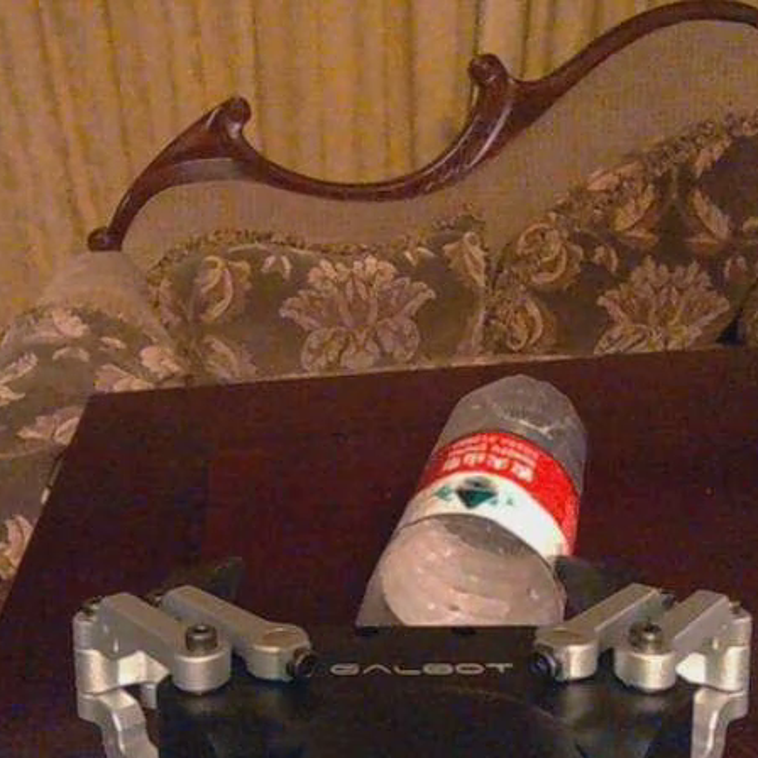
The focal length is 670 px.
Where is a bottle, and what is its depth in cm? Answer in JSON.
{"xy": [486, 525], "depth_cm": 22.2}
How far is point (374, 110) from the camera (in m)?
1.973
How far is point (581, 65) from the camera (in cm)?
150.9
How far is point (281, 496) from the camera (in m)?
0.335
